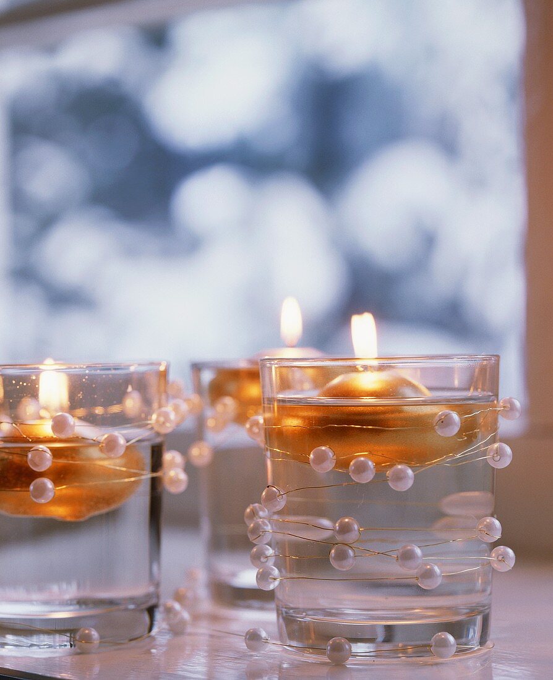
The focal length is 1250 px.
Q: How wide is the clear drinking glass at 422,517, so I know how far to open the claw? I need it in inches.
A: I'd estimate 2.9 inches.
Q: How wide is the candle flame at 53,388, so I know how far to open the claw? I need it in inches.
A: I'd estimate 0.4 inches.
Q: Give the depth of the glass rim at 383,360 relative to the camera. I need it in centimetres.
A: Roughly 40.3 centimetres from the viewpoint.
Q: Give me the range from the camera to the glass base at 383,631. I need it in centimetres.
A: That's 39.9 centimetres.
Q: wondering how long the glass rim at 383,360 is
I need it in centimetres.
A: Estimated 7.8 centimetres.
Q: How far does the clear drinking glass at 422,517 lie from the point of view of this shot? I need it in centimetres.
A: Its depth is about 40.3 centimetres.
